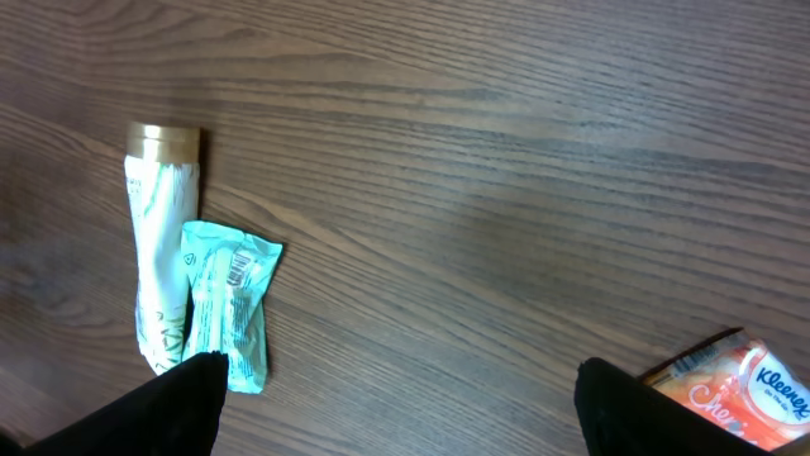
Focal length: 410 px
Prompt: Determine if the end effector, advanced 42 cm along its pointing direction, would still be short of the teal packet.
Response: No

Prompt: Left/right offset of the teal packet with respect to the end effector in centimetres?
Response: 12.9 cm to the left

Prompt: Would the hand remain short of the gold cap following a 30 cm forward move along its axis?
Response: No

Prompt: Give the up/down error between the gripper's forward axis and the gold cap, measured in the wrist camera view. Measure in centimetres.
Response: 0.3 cm up

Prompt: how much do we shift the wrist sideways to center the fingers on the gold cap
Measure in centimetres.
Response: 16.9 cm to the left

